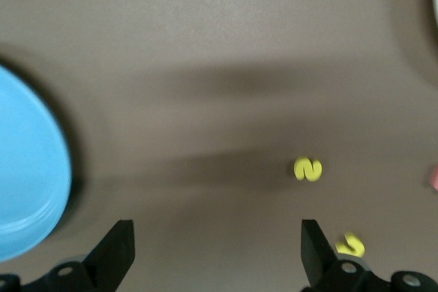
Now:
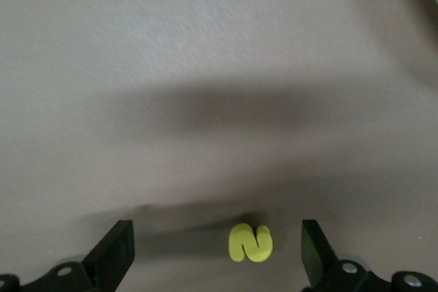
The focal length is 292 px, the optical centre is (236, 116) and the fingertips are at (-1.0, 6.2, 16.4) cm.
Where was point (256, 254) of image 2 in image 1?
[310, 176]
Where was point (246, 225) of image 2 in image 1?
[305, 157]
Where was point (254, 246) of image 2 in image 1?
[310, 170]
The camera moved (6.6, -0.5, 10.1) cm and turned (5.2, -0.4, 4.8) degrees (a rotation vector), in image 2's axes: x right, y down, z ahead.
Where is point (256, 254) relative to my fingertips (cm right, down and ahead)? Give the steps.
Same point in image 1: (310, 176)
Lens distortion: small
With the camera's turn undone = (310, 176) rotated by (-5.2, 0.4, -4.8) degrees = (320, 198)
Disparity in x = 320 - 256 = 64 px
Pixels from centre = 320 - 236 = 84 px
Depth = (focal length · move right - pixels from centre · move ahead) / disparity = (292 · 6.6 - 84 · 10.1) / 64 = (1927.2 - 848.4) / 64 = 1078.8 / 64 = 16.9 cm
Right of the camera = (x - centre x) · depth / focal length = (256 - 236) · 16.9 / 292 = 1.2 cm
Down from the camera = (y - centre y) · depth / focal length = (254 - 116) · 16.9 / 292 = 8.0 cm
Offset = (right, down, depth) - fingertips = (1.2, 8.0, 16.9) - (-1.0, 6.2, 16.4) = (2.2, 1.8, 0.5) cm
Between the fingers? no
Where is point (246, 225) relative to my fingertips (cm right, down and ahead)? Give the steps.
Same point in image 1: (305, 157)
Lens distortion: small
With the camera's turn undone = (305, 157) rotated by (-5.2, 0.4, -4.8) degrees = (313, 178)
Disparity in x = 313 - 246 = 67 px
Pixels from centre = 313 - 236 = 77 px
Depth = (focal length · move right - pixels from centre · move ahead) / disparity = (292 · 6.6 - 77 · 10.1) / 67 = (1927.2 - 777.7) / 67 = 1149.5 / 67 = 17.2 cm
Right of the camera = (x - centre x) · depth / focal length = (246 - 236) · 17.2 / 292 = 0.6 cm
Down from the camera = (y - centre y) · depth / focal length = (225 - 116) · 17.2 / 292 = 6.4 cm
Offset = (right, down, depth) - fingertips = (0.6, 6.4, 17.2) - (-1.0, 6.2, 16.4) = (1.6, 0.2, 0.8) cm
Between the fingers? maybe
